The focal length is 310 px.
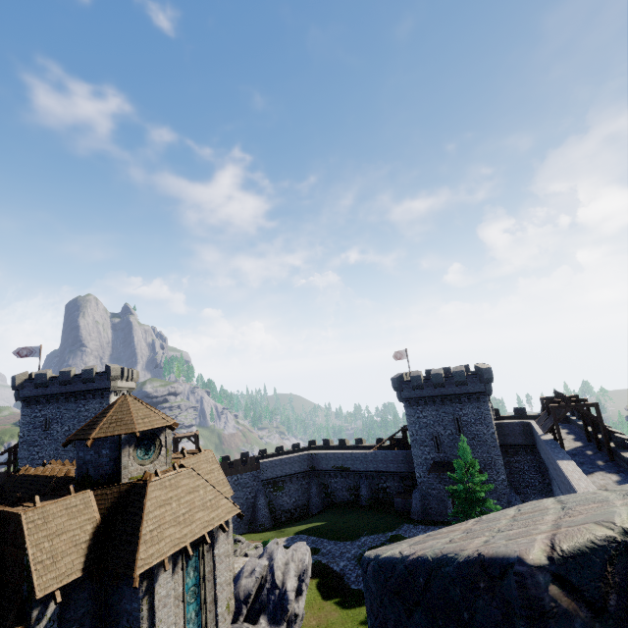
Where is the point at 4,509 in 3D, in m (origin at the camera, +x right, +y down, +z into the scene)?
(-15.69, 9.92, 15.91)

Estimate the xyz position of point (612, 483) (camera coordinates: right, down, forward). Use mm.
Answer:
(18927, 10722, 19891)

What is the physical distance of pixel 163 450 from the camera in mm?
21141

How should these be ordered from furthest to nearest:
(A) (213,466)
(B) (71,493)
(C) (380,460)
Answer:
1. (C) (380,460)
2. (A) (213,466)
3. (B) (71,493)

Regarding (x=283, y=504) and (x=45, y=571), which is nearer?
(x=45, y=571)

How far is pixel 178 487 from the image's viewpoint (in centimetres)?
1873

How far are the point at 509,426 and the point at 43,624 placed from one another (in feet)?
139

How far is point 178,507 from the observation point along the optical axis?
17844 mm

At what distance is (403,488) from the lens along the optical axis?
142 feet

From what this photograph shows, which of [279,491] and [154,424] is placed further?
[279,491]

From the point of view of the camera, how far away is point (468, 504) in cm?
2867

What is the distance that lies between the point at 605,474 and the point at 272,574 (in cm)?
2344

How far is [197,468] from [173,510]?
597cm

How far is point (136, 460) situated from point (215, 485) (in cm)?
640

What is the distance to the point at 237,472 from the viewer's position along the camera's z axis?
4694 cm

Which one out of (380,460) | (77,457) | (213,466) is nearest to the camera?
(77,457)

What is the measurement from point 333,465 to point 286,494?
845cm

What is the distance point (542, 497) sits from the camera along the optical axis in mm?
35500

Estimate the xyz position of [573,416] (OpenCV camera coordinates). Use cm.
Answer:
(2958, 1168, 3578)

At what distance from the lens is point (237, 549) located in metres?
28.9

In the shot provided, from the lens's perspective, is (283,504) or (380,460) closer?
(380,460)

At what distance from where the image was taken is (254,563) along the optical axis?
21547mm

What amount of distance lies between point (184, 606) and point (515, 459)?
3695 cm
